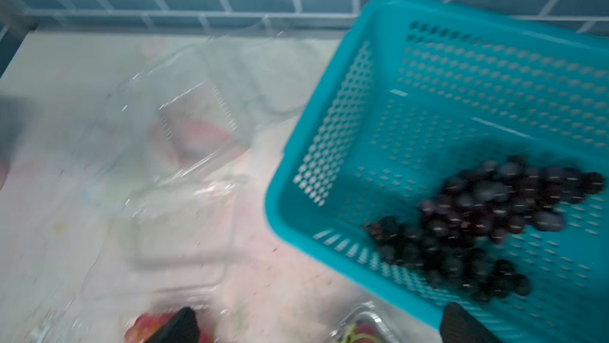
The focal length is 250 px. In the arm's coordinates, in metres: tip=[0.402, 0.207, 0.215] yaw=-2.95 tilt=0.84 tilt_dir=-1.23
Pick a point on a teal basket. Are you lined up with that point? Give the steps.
Teal basket: pixel (449, 87)
Going straight down, the gripper lands at: (340, 287)
Gap right in the image ~ 0.142 m
Gap up in the image ~ 0.213 m
Image right, in the arm's axes = (cos(yaw), sin(yaw)) = (cos(-2.95), sin(-2.95)) = (-0.982, -0.190)
Image up, in the arm's axes = (-sin(yaw), cos(yaw)) = (0.190, -0.982)
Move = gap right * image right + gap up * image up = 0.142 * (-0.982, -0.190) + 0.213 * (0.190, -0.982) = (-0.099, -0.236) m
New position = tip + move = (0.402, 0.207) + (-0.099, -0.236) = (0.303, -0.029) m
Length of the move = sqrt((-0.099)**2 + (-0.236)**2) = 0.256 m
Lined up (within 0.02 m)? 0.256 >= 0.02, so no
